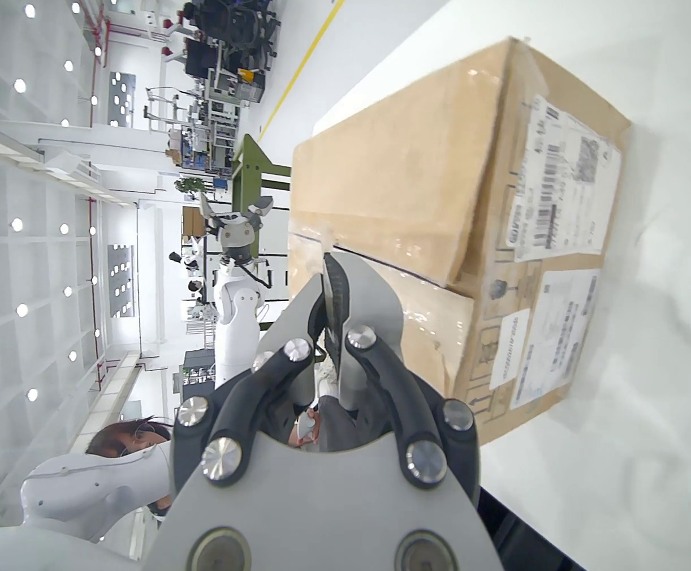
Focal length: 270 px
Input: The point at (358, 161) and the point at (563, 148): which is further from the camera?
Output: The point at (358, 161).
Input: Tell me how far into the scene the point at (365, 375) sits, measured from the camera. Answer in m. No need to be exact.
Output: 0.09 m.
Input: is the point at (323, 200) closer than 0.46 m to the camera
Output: Yep.
